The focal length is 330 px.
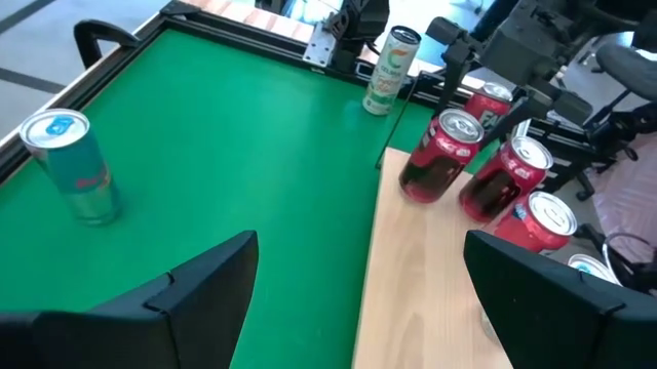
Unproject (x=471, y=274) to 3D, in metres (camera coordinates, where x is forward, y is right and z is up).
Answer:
(0.103, 0.044, -0.027)

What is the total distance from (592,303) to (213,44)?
2.508 feet

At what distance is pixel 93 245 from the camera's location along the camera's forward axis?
37.7 cm

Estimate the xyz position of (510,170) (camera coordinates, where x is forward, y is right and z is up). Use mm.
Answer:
(404, 219, 20)

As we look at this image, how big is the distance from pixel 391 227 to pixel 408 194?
0.061 meters

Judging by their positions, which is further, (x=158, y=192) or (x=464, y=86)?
(x=464, y=86)

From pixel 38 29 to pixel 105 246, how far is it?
6.866ft

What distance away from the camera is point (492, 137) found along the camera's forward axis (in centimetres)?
39.2

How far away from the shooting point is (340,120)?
632 millimetres

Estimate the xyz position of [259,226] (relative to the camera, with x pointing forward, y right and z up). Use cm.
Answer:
(44.5, -9.6, -5.2)

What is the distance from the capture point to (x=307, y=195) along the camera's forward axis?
1.636 feet

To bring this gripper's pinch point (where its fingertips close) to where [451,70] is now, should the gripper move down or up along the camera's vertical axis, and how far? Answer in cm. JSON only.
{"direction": "up", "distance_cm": 15.1}

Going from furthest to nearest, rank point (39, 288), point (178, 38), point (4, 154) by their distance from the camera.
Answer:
point (178, 38), point (4, 154), point (39, 288)

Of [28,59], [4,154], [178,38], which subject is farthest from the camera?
[28,59]

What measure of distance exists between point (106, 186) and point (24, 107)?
1536 millimetres

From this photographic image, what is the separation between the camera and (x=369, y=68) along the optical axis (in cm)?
71.6

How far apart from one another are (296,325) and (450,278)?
0.195 meters

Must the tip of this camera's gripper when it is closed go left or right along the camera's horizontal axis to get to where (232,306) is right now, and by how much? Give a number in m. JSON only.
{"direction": "left", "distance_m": 0.035}

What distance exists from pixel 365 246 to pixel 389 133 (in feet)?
0.864

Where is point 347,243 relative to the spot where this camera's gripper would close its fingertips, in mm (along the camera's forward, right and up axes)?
(353, 12, -59)

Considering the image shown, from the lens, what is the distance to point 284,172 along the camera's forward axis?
516mm

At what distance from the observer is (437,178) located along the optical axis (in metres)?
0.421

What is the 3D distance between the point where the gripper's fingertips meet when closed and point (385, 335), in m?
0.276

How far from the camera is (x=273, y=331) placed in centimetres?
36.6

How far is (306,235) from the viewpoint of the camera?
0.454 metres

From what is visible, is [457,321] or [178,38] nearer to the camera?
[457,321]

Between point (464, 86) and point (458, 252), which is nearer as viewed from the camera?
point (458, 252)
